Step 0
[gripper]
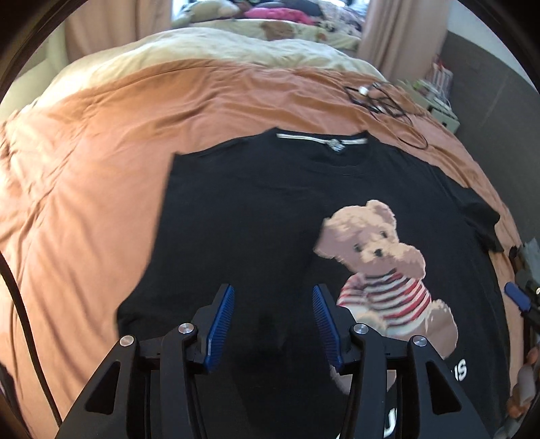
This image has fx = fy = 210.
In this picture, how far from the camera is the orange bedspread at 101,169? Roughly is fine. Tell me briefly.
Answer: It's 258 mm away.
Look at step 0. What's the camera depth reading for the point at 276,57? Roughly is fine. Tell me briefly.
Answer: The depth is 499 mm.
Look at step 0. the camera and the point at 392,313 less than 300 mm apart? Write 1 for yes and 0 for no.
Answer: 1
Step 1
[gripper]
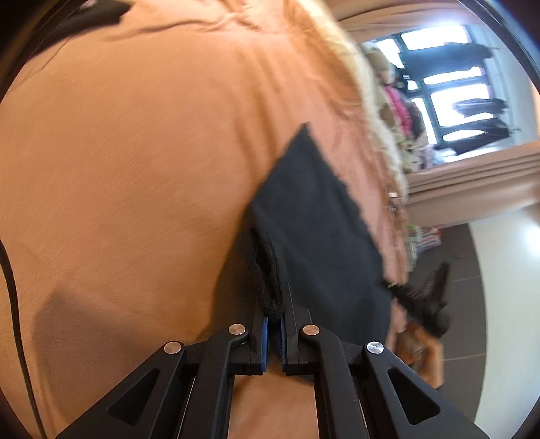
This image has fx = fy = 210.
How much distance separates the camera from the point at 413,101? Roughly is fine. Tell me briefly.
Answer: It's roughly 1244 mm from the lens.
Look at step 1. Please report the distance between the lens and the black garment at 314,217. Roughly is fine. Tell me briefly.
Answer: Depth: 272 mm.
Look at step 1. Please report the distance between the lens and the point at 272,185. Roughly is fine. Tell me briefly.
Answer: Its depth is about 221 mm.
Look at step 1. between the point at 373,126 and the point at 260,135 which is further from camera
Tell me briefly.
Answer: The point at 373,126 is further away.
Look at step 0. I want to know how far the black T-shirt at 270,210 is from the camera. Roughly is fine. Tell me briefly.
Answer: Somewhere near 234 mm.
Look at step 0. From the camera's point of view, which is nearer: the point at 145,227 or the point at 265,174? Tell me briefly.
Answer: The point at 145,227 sits closer.
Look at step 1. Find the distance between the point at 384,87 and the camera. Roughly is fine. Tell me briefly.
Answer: Somewhere near 1114 mm.
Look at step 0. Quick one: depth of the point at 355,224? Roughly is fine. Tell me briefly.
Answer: It's 233 mm away.
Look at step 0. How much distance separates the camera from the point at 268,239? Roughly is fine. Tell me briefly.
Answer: 213 mm or so.
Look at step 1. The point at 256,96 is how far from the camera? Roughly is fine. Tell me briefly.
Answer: It's roughly 236 mm from the lens.
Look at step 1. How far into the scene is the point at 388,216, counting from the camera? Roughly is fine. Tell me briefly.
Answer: Roughly 730 mm.
